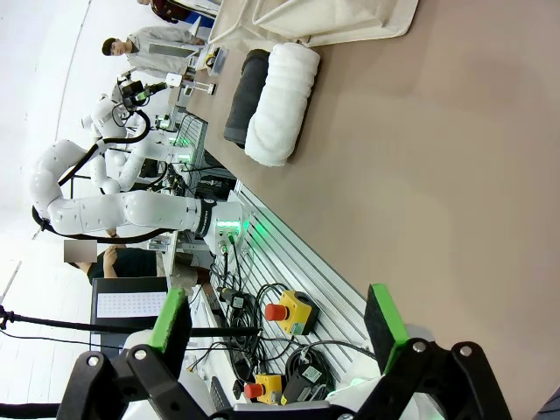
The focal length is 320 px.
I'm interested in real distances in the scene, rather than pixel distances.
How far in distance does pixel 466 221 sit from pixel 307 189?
278 mm

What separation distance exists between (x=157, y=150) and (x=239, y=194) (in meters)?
1.057

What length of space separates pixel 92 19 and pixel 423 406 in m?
5.818

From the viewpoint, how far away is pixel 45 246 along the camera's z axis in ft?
12.194

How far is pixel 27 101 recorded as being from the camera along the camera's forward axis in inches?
144.52

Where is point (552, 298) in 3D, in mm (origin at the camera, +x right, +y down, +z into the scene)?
(210, 63, 177)

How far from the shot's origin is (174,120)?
368.5 centimetres

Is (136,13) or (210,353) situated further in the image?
(136,13)

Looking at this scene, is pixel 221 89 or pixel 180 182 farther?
pixel 180 182

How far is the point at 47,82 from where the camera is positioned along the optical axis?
3.762 metres

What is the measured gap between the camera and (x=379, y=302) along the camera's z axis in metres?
0.118

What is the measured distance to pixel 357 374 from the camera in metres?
0.525

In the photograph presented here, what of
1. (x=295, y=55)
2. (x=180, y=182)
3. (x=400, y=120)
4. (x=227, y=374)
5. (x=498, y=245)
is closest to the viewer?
(x=498, y=245)

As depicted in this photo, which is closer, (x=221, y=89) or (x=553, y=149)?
(x=553, y=149)

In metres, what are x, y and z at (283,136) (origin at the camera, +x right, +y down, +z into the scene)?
(0.001, -0.132, 0.508)

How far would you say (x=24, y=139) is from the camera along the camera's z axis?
3846 mm

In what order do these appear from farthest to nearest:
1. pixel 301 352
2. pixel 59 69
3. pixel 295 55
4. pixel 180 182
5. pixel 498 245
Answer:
pixel 59 69 > pixel 180 182 > pixel 301 352 > pixel 295 55 > pixel 498 245

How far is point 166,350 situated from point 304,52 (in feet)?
1.628

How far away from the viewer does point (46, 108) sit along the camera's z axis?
3.904 meters

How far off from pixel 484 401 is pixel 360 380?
0.499 metres

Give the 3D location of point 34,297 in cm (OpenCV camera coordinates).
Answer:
(-286.8, 91.8, 281.6)

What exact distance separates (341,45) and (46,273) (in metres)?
4.296

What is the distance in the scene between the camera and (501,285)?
0.725ft
